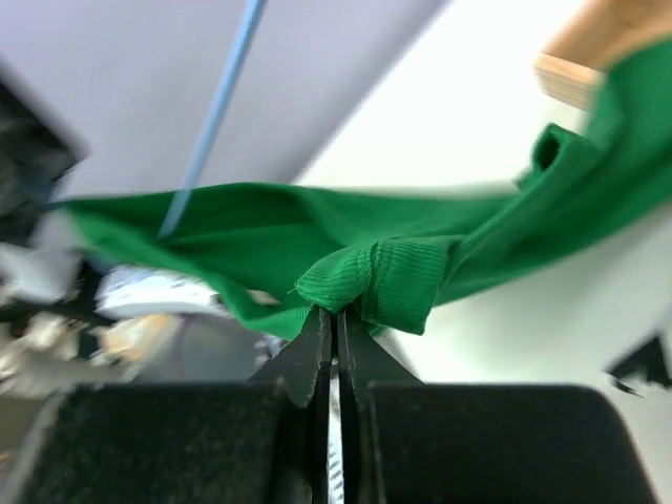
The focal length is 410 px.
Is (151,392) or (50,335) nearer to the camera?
(151,392)

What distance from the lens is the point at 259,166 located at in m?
0.754

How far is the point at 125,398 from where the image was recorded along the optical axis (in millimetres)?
34

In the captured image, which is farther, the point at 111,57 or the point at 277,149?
the point at 277,149

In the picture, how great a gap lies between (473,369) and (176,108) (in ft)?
1.853

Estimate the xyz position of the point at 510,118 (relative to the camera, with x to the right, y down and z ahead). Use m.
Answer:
(0.208, -0.169, 0.498)

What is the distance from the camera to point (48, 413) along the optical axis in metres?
0.033

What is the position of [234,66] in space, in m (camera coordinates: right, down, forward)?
(-0.162, -0.292, 0.628)

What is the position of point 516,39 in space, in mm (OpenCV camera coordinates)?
(234, -290, 543)

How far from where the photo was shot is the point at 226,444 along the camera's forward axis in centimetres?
3.1

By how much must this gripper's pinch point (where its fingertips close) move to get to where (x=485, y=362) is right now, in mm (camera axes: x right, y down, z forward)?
(145, 85, 254)

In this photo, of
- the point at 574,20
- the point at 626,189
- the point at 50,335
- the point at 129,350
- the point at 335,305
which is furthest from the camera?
the point at 50,335

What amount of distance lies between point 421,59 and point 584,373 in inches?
20.70

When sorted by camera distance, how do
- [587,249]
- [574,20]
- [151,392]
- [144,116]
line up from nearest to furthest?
1. [151,392]
2. [587,249]
3. [574,20]
4. [144,116]

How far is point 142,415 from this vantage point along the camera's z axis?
0.033 metres

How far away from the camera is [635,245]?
0.357 metres

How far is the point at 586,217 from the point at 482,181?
161mm

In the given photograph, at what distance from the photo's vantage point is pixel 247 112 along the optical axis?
68.5 centimetres

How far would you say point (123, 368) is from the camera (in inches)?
35.67

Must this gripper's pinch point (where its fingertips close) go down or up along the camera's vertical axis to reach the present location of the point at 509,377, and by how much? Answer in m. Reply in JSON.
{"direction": "down", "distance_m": 0.094}

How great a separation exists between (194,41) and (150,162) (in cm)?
20.1

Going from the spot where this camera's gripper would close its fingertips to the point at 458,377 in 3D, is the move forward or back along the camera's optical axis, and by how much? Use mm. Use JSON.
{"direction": "forward", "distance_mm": 265}

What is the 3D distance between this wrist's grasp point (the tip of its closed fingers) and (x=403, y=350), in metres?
0.339

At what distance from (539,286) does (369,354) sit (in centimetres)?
35.7

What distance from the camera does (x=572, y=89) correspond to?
1.390ft

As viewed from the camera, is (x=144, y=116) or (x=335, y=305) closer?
(x=335, y=305)

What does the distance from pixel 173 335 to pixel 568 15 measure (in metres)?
0.827
